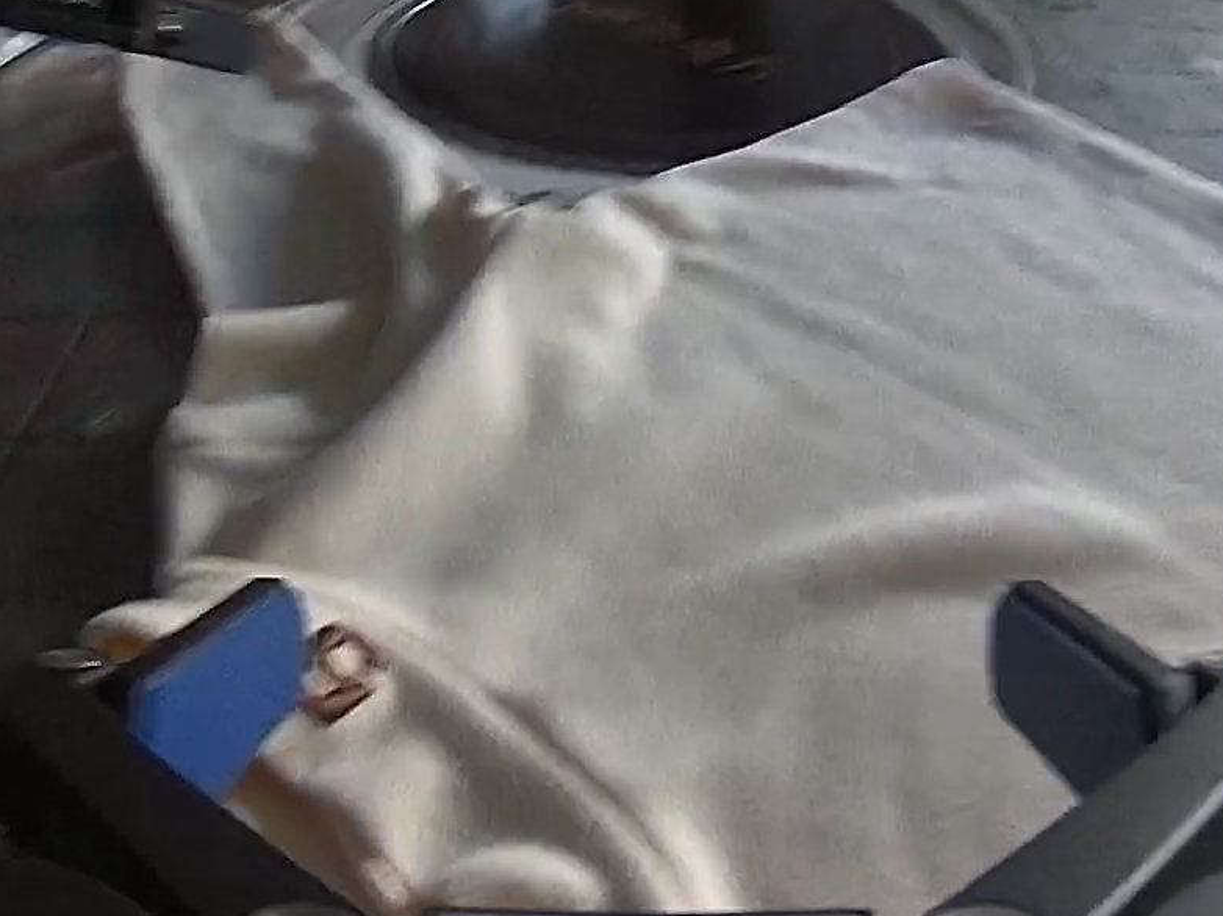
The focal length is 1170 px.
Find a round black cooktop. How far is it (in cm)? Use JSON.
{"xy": [588, 60], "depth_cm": 45.0}
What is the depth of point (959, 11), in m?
0.500
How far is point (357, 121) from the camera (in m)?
0.374
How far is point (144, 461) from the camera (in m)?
0.252
